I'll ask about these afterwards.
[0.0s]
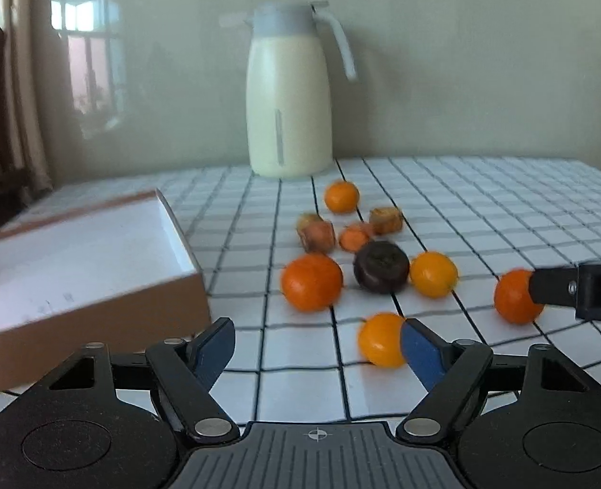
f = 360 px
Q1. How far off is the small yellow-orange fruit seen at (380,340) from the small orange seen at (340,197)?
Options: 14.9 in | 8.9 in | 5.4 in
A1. 8.9 in

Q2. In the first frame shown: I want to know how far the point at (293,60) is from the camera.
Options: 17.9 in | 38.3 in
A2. 17.9 in

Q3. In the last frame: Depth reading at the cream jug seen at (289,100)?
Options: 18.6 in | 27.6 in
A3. 18.6 in

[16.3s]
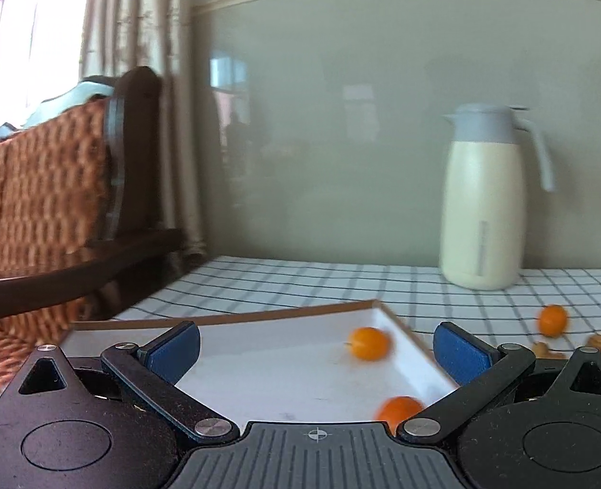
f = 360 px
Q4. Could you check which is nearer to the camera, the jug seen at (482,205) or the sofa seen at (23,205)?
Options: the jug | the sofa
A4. the jug

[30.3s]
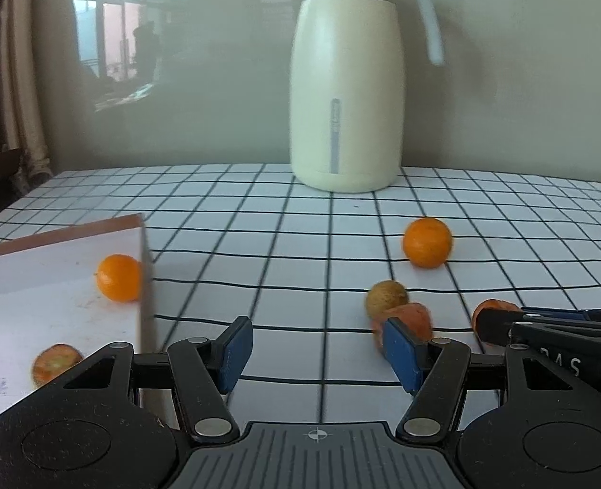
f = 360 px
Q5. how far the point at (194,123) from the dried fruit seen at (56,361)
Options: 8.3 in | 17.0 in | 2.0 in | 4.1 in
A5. 17.0 in

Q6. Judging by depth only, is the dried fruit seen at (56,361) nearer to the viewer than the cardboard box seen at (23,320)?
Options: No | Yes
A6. Yes

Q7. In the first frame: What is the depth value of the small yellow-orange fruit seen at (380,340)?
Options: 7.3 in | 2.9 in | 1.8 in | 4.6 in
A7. 7.3 in

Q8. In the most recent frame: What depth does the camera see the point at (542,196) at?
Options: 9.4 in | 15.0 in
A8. 15.0 in

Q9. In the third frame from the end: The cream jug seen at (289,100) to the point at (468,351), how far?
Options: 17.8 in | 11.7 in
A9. 17.8 in

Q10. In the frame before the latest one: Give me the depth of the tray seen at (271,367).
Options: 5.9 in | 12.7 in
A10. 12.7 in

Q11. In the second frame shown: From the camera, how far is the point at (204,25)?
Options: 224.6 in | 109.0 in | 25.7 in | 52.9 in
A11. 25.7 in

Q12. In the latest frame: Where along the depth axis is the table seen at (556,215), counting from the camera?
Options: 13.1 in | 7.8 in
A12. 13.1 in

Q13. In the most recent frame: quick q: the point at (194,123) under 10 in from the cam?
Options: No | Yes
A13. No

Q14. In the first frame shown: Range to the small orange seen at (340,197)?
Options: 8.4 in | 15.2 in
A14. 15.2 in

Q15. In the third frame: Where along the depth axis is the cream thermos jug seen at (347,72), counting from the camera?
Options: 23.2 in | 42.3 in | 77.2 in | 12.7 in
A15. 12.7 in

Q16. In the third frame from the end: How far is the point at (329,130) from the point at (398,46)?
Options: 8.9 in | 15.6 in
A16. 8.9 in

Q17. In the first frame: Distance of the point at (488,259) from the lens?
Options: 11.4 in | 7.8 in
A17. 11.4 in

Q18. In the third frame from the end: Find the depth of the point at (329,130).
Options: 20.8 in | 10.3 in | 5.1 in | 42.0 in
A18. 20.8 in

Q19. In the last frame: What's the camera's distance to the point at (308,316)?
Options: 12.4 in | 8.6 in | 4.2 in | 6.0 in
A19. 8.6 in

